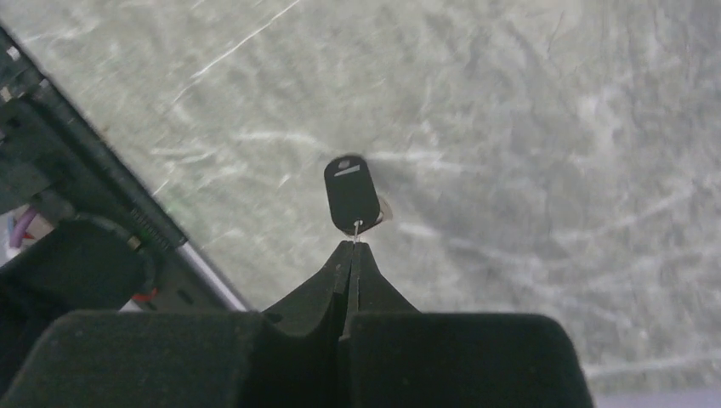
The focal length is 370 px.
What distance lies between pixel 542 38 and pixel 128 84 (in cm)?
20.0

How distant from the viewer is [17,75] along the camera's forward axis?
0.197 meters

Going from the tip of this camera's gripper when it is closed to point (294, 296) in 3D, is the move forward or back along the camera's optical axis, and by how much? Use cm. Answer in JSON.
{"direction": "back", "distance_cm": 6.1}

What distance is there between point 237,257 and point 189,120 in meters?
0.098

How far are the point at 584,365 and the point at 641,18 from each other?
0.724 feet

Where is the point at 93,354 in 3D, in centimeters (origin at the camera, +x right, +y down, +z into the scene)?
(-2.3, 1.3, 3.1)

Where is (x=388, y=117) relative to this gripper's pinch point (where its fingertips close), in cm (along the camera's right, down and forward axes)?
(1.6, -5.9, 2.7)

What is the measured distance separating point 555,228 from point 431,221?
0.213ft

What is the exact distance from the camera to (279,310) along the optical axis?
77mm

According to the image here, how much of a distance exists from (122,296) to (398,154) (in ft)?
0.623

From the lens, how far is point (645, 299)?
0.693 feet

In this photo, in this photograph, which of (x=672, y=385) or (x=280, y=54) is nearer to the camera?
(x=280, y=54)

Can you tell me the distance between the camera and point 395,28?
0.154m

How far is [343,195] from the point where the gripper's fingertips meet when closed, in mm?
28

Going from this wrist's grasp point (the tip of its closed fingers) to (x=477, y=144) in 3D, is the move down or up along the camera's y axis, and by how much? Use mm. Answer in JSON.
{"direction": "up", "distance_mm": 46}

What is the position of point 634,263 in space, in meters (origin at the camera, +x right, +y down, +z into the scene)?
(0.145, 0.033, 0.198)

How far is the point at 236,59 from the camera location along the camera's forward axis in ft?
0.568

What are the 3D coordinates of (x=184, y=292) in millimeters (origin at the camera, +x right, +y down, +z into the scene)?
(-134, 66, 269)

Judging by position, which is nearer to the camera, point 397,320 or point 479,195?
point 397,320

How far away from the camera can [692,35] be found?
137mm

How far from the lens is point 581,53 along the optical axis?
0.147 meters

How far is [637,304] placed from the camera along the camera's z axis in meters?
0.214

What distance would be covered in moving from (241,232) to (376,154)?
107mm

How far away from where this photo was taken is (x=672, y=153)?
0.533 ft

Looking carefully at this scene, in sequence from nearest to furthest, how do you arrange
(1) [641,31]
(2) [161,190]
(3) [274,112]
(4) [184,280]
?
(1) [641,31] < (3) [274,112] < (2) [161,190] < (4) [184,280]

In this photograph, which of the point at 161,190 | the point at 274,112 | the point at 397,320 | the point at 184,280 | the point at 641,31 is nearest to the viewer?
the point at 397,320

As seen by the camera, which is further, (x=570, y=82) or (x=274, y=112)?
(x=274, y=112)
